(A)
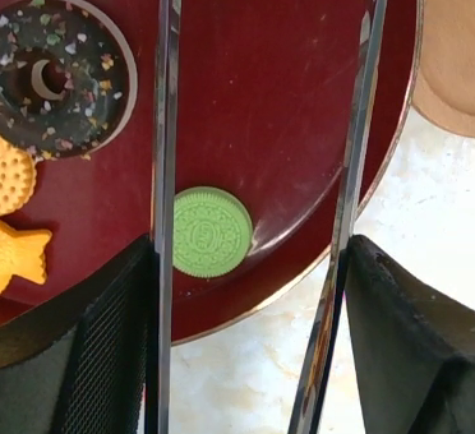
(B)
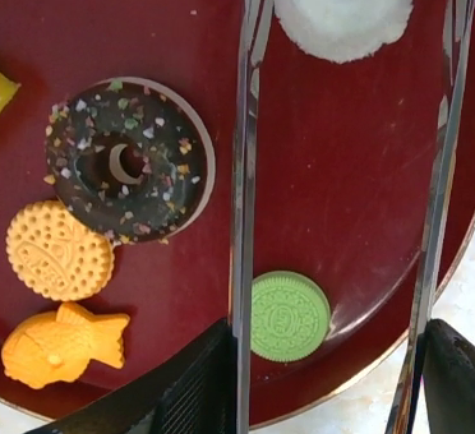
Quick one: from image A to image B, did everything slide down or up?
down
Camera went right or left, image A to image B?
left
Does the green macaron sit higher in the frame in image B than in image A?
no
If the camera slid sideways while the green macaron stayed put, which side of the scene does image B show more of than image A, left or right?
left
